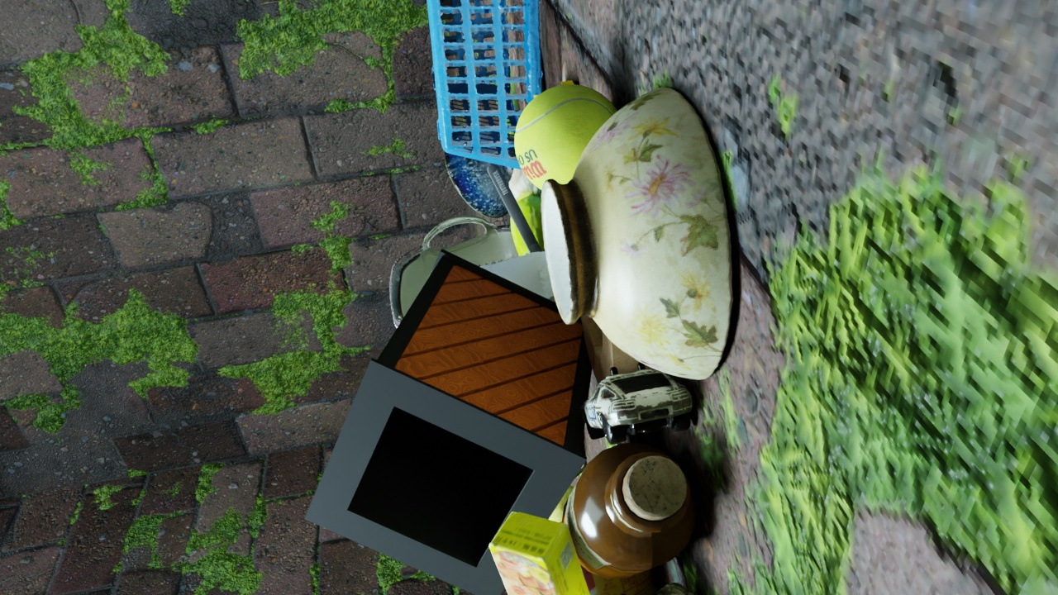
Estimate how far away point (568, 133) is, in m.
0.413
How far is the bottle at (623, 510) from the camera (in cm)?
43.0
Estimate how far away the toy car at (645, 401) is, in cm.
43.2
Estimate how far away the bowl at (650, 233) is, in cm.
37.2
